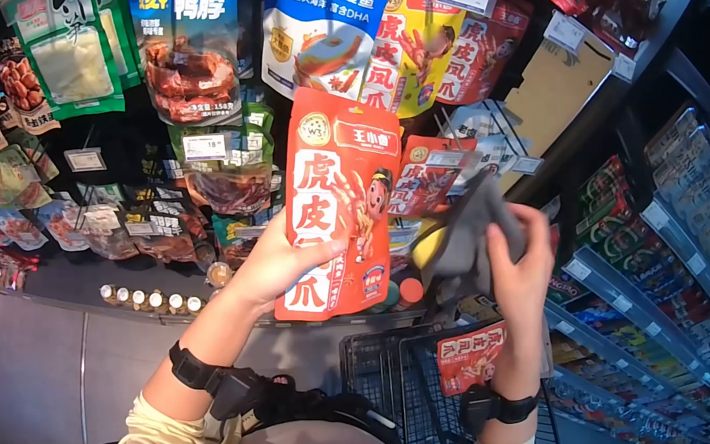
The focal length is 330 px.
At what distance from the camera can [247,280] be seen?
292mm

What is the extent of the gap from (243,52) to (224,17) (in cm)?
16.7

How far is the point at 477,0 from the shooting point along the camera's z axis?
0.918 feet

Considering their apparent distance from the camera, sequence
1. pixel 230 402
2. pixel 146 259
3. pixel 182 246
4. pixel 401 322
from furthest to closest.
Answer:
1. pixel 401 322
2. pixel 146 259
3. pixel 182 246
4. pixel 230 402

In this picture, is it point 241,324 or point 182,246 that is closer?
point 241,324

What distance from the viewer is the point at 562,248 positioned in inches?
26.67

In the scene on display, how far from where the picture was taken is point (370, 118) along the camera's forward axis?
365mm

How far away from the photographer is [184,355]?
27.8cm

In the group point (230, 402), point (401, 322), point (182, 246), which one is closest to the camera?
point (230, 402)

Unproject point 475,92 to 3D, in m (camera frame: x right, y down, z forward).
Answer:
(0.243, -0.254, 0.579)

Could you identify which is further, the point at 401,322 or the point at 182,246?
the point at 401,322

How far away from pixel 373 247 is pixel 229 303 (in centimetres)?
18.2

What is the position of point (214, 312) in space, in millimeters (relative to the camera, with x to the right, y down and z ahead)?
(-136, 90, 289)

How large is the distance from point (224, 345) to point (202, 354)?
2.7cm

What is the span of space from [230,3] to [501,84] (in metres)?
0.840

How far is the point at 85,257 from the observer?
110.0 centimetres

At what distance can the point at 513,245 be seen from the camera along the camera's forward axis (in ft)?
1.061

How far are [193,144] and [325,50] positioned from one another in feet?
0.781

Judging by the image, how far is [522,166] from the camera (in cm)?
58.8

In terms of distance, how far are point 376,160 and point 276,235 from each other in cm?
14.2

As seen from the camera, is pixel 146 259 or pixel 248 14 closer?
pixel 248 14

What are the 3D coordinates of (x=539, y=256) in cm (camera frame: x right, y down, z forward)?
(19.0, 3.8, 29.5)

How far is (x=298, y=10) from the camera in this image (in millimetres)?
354
